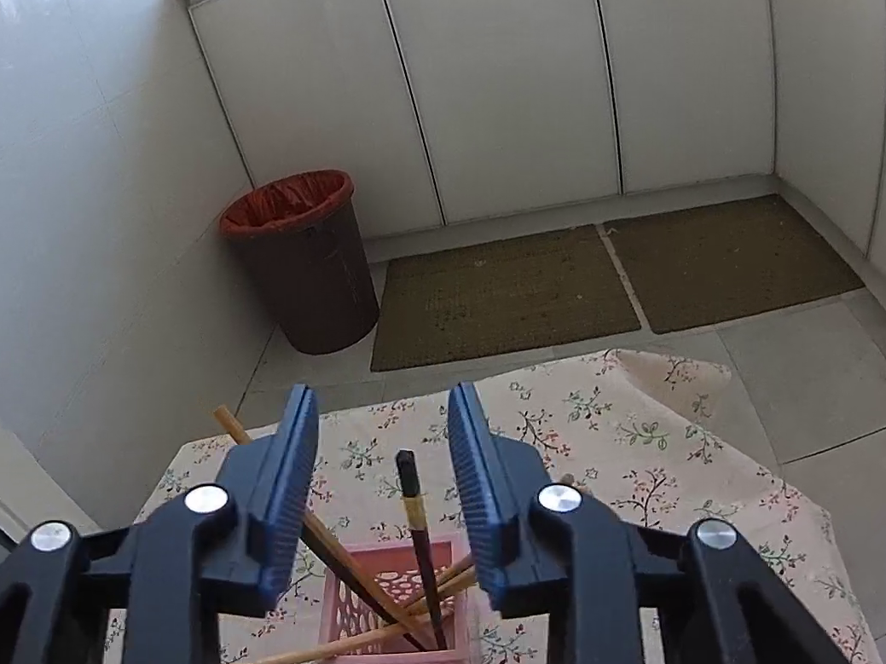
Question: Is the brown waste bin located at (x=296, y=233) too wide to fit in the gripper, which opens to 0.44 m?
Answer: no

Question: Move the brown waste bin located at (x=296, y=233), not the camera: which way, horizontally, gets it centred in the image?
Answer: right

